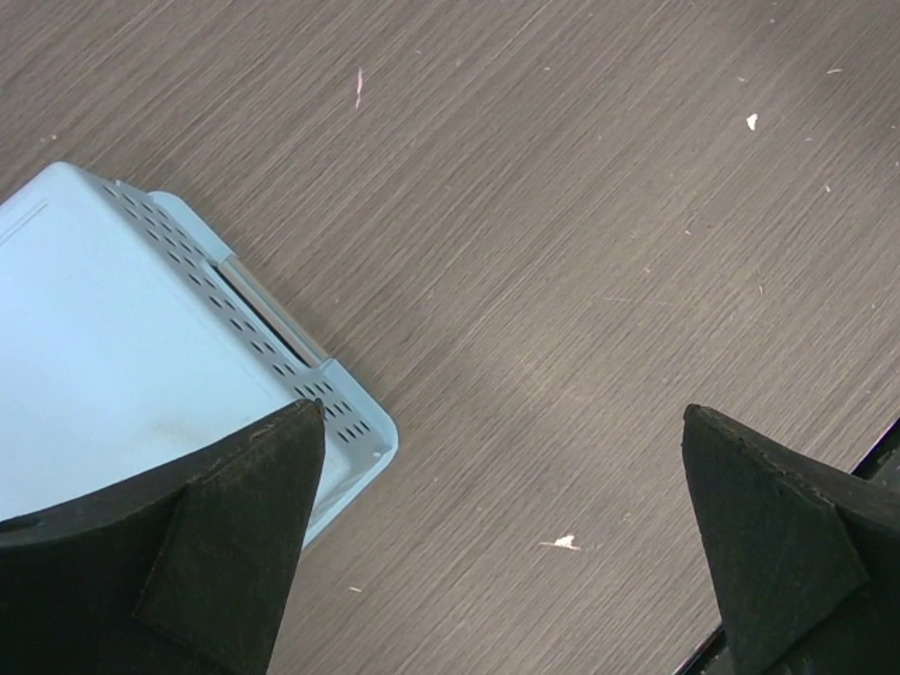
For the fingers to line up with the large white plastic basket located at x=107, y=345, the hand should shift 172mm left.
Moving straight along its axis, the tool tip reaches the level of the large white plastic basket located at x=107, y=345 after 84mm.
